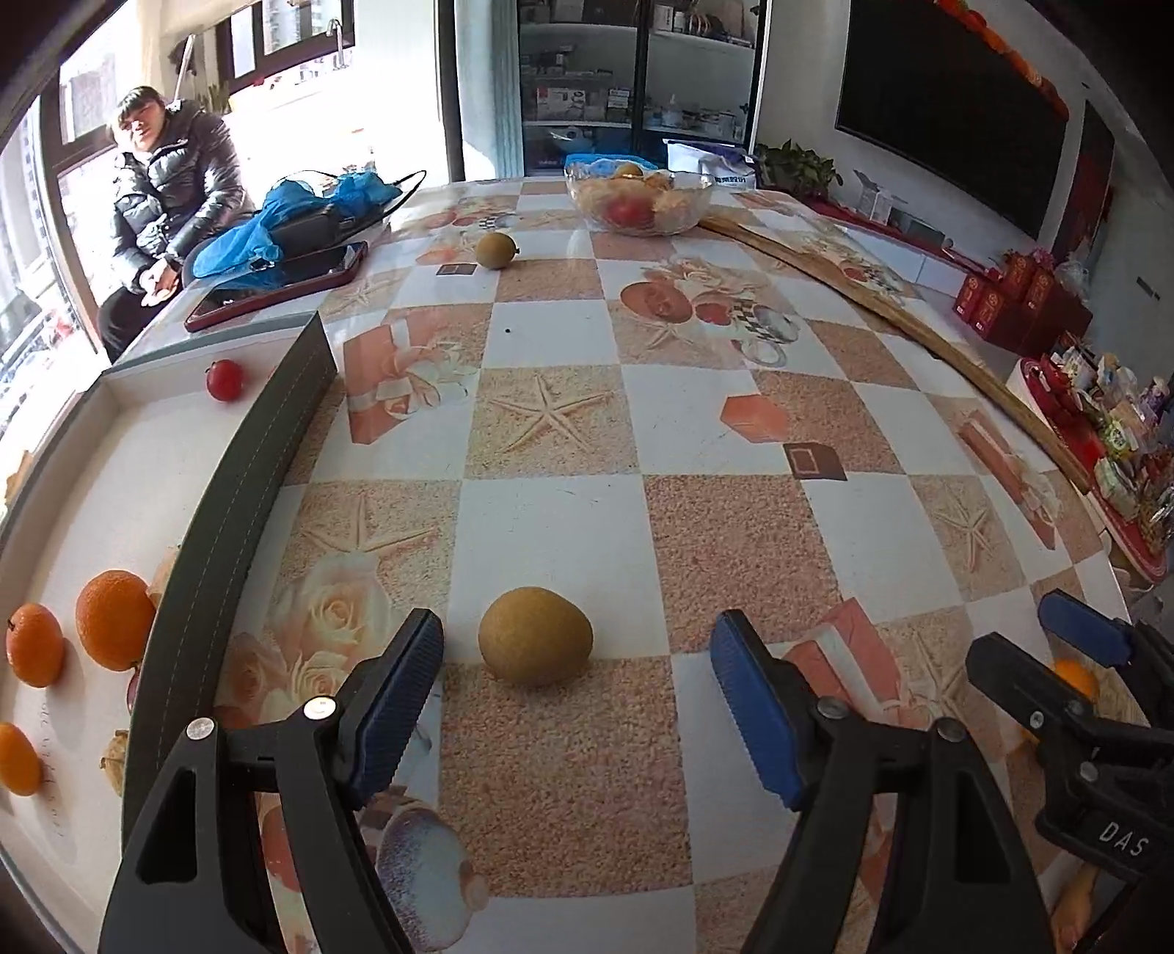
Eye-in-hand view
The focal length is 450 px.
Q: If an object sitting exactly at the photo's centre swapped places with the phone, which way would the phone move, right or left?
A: right
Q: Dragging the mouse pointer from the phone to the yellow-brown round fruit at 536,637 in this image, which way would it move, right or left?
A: right
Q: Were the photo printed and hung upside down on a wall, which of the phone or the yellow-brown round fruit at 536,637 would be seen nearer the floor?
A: the phone
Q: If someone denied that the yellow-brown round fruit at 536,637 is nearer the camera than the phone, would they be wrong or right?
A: wrong
